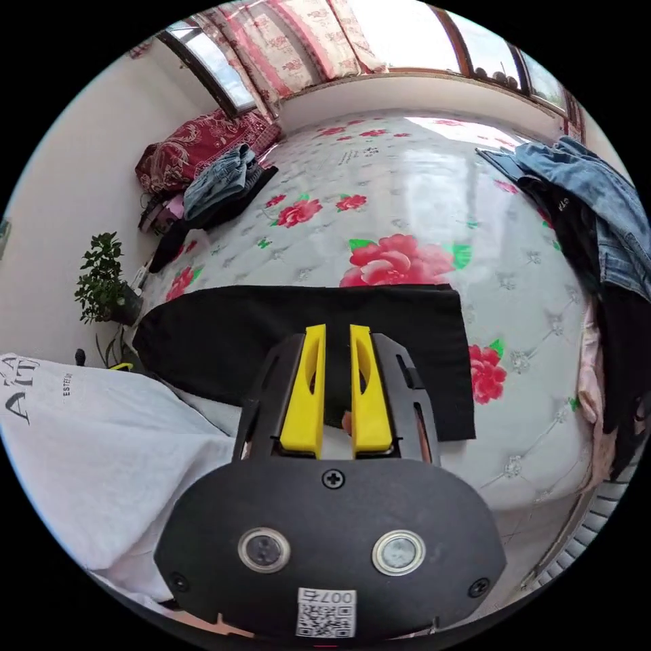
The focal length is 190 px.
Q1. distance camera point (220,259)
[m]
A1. 0.534m.

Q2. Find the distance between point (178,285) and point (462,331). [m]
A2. 0.870m.

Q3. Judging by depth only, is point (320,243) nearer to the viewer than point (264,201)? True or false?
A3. True.

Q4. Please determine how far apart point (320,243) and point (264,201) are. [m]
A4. 0.436m.

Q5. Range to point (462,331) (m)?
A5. 0.230m.

